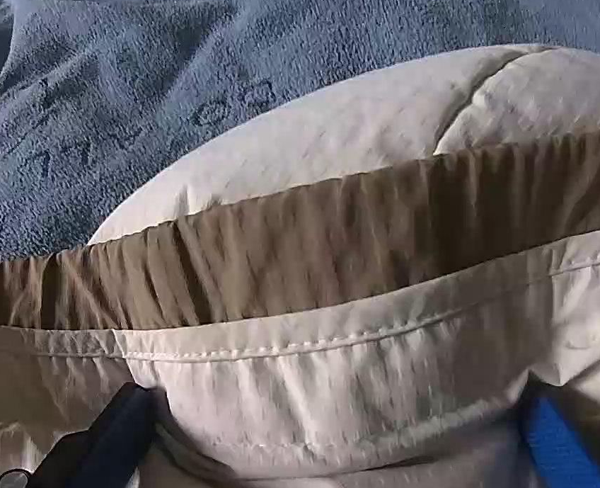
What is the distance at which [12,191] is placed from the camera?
6.93 inches

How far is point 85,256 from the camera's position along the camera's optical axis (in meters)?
0.115

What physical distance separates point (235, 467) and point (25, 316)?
0.265ft

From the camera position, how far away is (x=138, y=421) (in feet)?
0.319

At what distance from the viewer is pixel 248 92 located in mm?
181

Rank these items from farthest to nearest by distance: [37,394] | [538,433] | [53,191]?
[53,191]
[37,394]
[538,433]

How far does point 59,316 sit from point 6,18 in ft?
0.948

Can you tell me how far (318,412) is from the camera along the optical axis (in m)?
0.090

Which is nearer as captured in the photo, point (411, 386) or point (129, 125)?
point (411, 386)

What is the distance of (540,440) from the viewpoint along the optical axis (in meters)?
0.083

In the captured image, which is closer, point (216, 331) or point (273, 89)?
point (216, 331)

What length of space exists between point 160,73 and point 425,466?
199 mm

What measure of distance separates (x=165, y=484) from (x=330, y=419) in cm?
5.0

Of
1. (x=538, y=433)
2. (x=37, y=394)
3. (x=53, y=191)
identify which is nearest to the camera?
(x=538, y=433)

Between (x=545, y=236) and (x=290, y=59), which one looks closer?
(x=545, y=236)

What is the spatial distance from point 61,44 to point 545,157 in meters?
0.254

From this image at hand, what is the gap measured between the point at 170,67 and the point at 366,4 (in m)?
0.100

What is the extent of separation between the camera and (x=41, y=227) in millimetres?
168

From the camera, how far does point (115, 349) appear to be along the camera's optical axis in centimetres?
11.1

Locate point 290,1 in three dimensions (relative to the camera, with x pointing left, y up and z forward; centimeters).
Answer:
(0.7, 12.3, 19.7)

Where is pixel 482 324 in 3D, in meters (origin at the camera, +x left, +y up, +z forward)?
(-0.041, -0.018, 0.090)

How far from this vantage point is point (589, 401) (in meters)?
0.086

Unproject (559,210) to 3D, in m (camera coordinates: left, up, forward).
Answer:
(-0.060, 0.009, 0.089)
